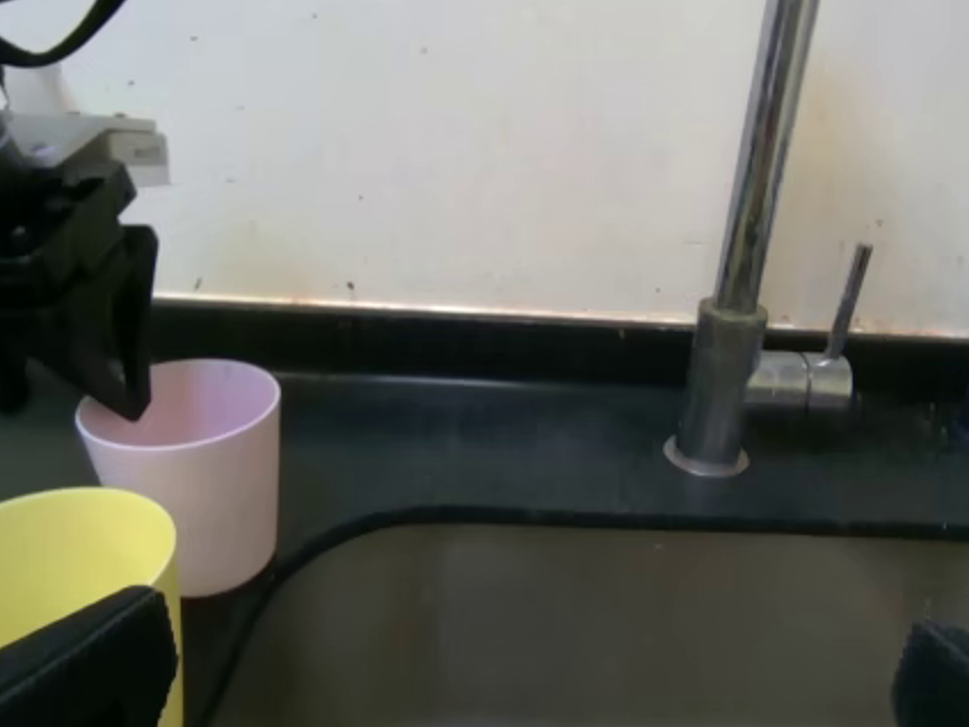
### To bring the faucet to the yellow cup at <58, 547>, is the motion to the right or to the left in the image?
Left

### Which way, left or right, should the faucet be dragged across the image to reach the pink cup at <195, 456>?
Left

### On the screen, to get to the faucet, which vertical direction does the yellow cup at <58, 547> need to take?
Up

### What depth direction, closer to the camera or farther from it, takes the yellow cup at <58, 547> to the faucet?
Farther

